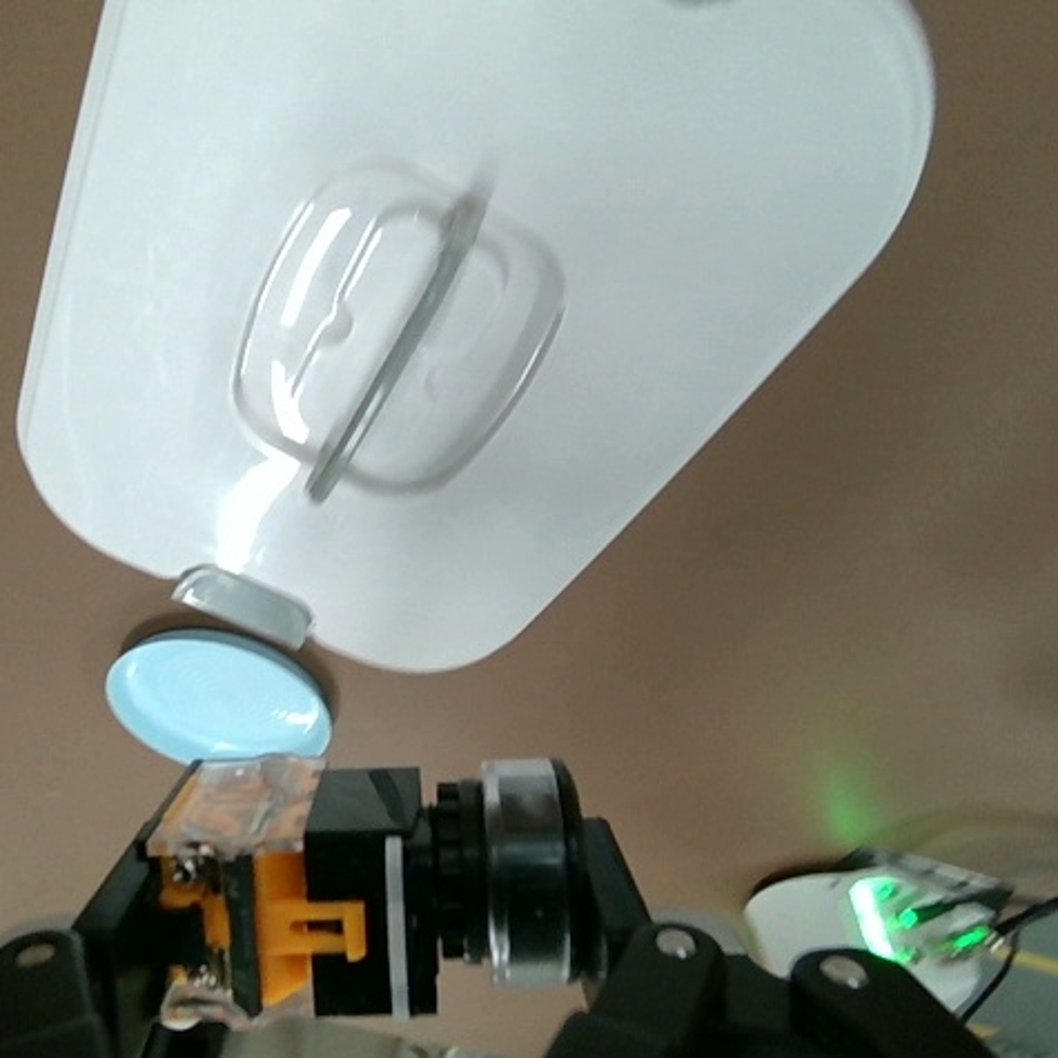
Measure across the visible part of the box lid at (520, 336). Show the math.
Physical span: about 27.9 cm
Endpoints: (34, 336), (805, 336)
Span in pixels = 805 - 34 = 771 px
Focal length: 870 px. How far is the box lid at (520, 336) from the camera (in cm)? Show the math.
Depth = focal length * physical span / span in pixels = 870 * 27.9 / 771 = 31.5 cm
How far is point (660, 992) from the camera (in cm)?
10.1
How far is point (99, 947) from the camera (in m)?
0.117
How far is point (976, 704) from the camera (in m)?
0.630
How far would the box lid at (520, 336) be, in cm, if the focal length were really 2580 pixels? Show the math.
Depth = focal length * physical span / span in pixels = 2580 * 27.9 / 771 = 93.4 cm
